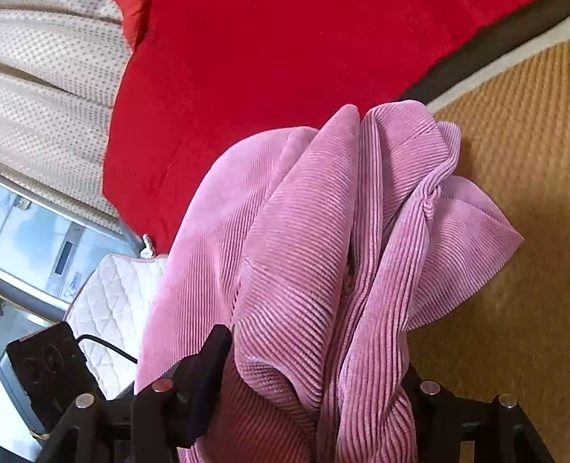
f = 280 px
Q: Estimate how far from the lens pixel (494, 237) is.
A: 113 millimetres
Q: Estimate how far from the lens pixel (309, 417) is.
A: 85 millimetres
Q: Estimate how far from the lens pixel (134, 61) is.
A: 520 millimetres
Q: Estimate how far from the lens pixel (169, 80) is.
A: 497 millimetres
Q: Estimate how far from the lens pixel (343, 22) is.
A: 284 millimetres
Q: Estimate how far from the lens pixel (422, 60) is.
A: 258 millimetres
